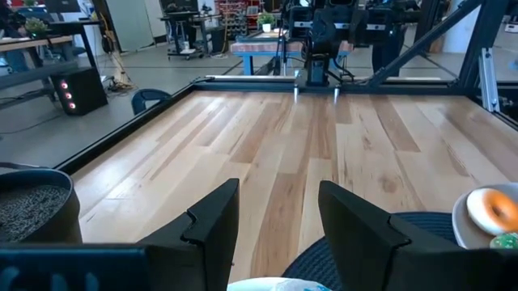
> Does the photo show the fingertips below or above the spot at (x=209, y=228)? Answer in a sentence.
In the photo, the fingertips are above the spot at (x=209, y=228).
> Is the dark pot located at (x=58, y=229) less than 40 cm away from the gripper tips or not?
yes
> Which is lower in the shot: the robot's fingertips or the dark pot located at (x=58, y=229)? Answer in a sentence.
The dark pot located at (x=58, y=229) is lower in the shot.
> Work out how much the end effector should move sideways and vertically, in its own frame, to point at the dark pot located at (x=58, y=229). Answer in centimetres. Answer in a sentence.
It's 15.9 cm to the left and 6.6 cm down in the gripper's frame.
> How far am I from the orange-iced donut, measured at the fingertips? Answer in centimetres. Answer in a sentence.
The Euclidean distance from the gripper fingertips to the orange-iced donut is 27.3 cm.
